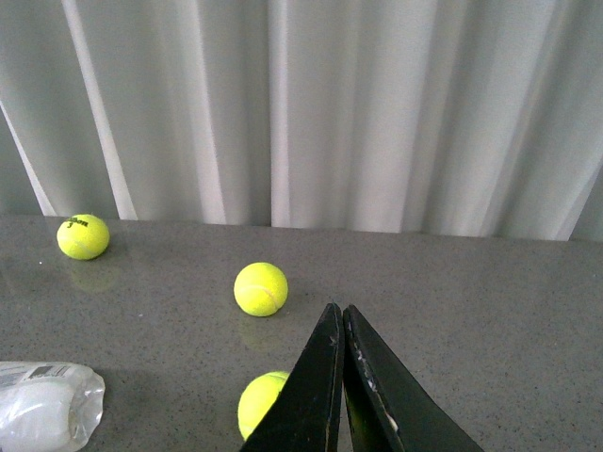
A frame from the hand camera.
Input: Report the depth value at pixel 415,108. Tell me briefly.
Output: In this image, the depth of pixel 415,108 is roughly 565 millimeters.
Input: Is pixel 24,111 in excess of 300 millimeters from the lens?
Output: yes
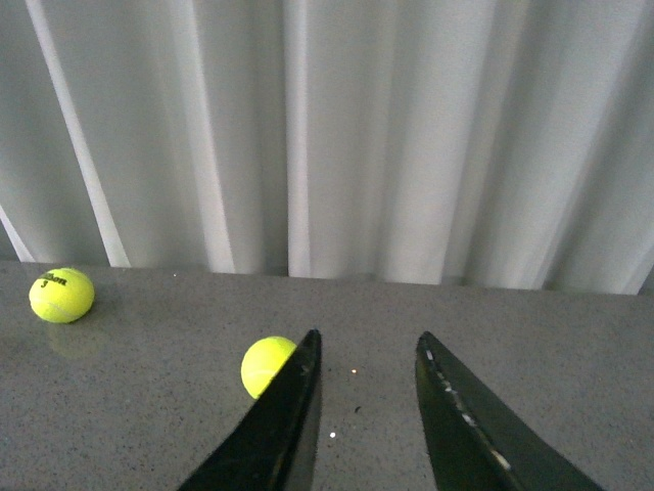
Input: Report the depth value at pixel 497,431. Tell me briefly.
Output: In this image, the depth of pixel 497,431 is roughly 66 millimeters.
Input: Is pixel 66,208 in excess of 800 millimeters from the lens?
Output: no
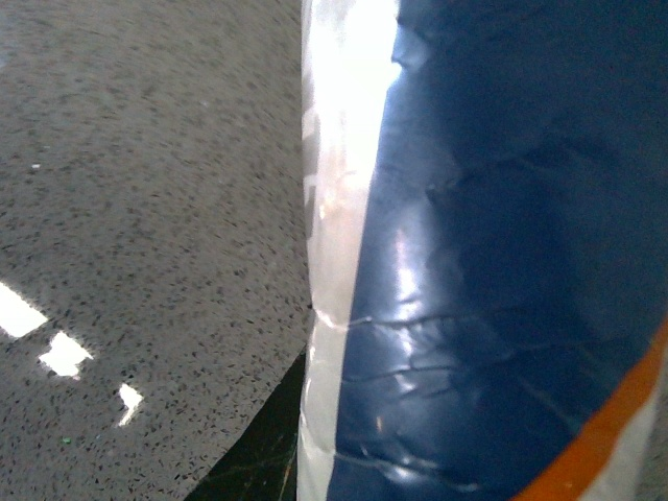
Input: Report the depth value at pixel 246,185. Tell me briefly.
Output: In this image, the depth of pixel 246,185 is roughly 193 millimeters.
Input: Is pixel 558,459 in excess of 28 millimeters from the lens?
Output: yes
